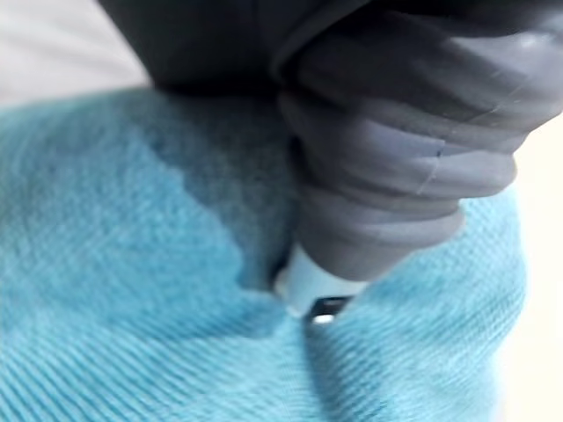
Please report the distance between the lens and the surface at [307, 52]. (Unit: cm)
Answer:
About 8 centimeters
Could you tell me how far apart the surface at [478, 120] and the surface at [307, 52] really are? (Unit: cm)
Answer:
About 5 centimeters
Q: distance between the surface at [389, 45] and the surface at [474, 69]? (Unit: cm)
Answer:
About 2 centimeters
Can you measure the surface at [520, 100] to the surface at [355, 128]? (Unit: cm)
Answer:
About 4 centimeters
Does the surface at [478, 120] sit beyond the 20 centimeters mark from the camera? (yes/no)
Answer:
No
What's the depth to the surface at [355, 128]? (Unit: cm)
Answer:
About 8 centimeters
